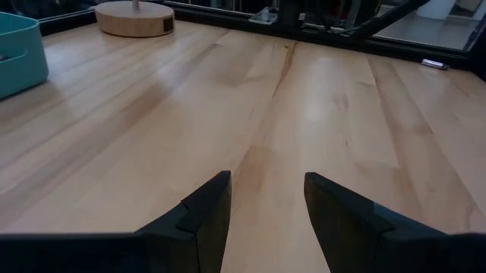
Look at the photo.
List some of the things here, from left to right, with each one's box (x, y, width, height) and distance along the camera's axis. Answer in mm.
1. teal plastic bin: [0, 12, 49, 87], 246 mm
2. round wooden base: [95, 1, 79, 36], 412 mm
3. small silver object: [421, 59, 29, 12], 461 mm

